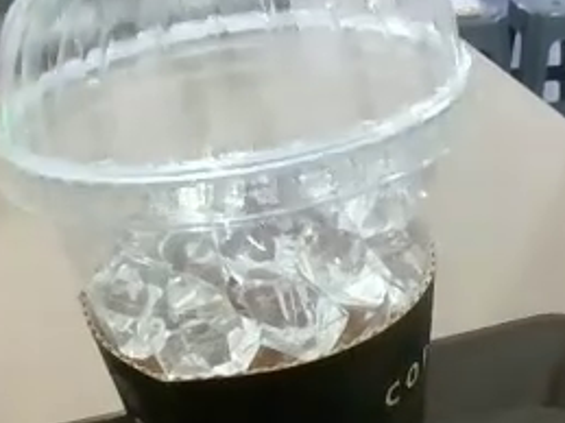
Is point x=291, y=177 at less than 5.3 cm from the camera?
no
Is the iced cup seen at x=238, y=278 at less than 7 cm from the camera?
no
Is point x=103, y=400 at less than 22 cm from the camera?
no
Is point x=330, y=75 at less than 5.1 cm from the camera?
no
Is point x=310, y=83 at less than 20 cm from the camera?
yes
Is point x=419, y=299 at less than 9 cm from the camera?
no
